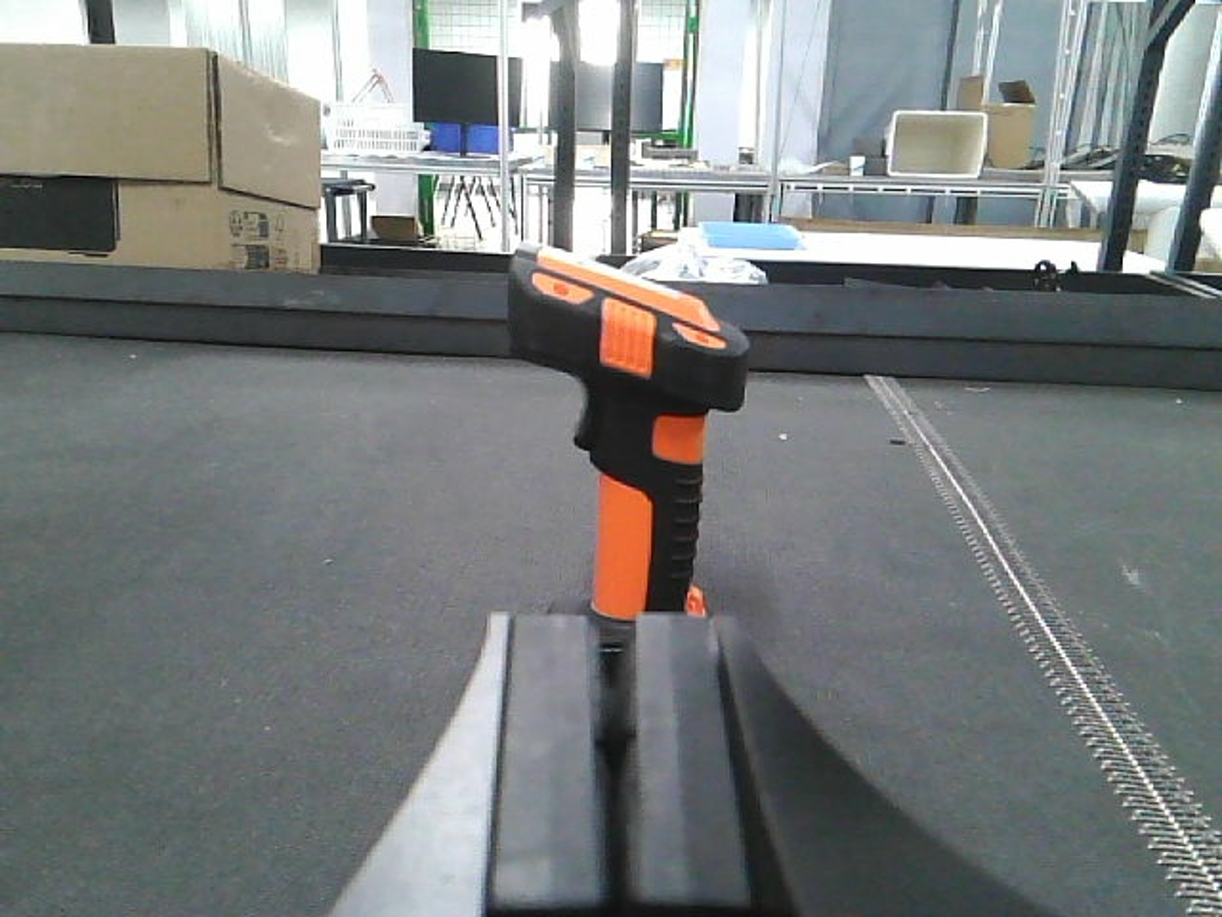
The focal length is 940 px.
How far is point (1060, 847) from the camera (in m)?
0.333
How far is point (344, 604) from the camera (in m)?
0.480
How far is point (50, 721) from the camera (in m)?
0.384
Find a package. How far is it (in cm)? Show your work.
Pixel: (163, 157)
Opposite edges: (156, 265), (161, 49)
Apparent size = √((161 − 156)² + (265 − 49)²) = 216 px
True size ≈ 21.5 cm
Depth = focal length × true size / apparent size = 940 × 21.5 / 216 = 93.6 cm
